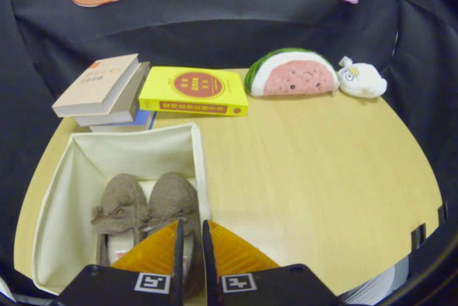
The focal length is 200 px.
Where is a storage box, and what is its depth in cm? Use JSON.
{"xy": [152, 153], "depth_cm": 27.8}
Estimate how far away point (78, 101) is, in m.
0.40
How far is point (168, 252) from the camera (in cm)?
9.3
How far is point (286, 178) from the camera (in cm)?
36.2
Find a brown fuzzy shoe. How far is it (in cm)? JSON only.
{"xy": [124, 204], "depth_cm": 25.2}
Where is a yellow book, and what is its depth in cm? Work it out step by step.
Location: (182, 89)
Endpoints: (142, 87), (245, 94)
Size in pixels = √((245 − 142)² + (94 − 87)²) = 103 px
Actual size ≈ 26.7 cm
Distance from the camera = focal length × actual size ÷ size in pixels = 200 × 26.7 ÷ 103 = 51.8 cm
